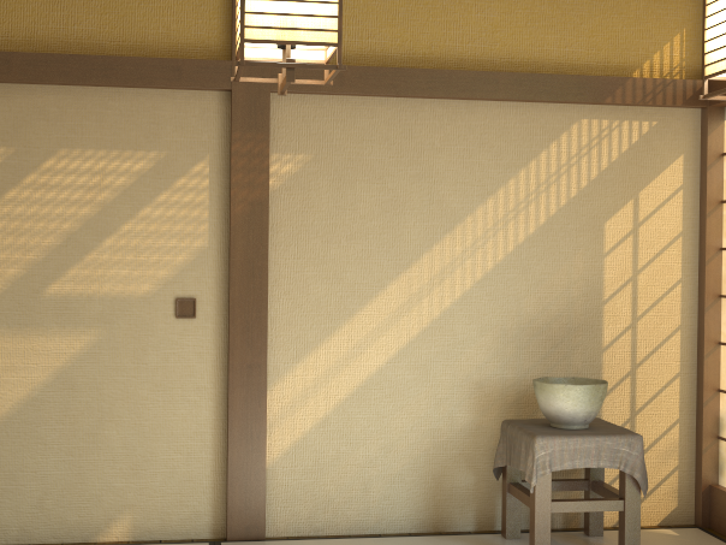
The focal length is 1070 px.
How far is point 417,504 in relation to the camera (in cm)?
549

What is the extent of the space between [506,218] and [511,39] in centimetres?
93

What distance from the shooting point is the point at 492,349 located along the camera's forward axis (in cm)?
554

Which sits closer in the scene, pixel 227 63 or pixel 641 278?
pixel 227 63

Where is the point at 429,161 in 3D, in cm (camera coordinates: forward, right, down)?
(547, 34, -57)

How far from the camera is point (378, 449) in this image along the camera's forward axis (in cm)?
545

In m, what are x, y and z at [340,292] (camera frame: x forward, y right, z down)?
(5.40, -0.11, 0.10)

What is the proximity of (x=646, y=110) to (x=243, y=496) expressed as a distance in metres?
2.90

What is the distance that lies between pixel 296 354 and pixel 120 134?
1.39m

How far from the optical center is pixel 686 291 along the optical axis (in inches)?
225

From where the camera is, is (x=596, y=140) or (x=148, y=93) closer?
(x=148, y=93)

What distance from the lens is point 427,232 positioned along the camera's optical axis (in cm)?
547

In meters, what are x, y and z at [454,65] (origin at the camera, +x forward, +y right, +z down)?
(5.48, 0.47, -1.06)

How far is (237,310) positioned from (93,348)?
726 mm

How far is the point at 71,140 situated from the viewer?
204 inches

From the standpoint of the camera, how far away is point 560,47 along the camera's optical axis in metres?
5.58

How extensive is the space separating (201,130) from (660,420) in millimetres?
2849

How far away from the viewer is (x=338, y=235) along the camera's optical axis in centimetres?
540

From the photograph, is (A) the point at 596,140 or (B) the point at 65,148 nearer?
(B) the point at 65,148

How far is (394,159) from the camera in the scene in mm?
5440

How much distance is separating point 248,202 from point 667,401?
2.47m
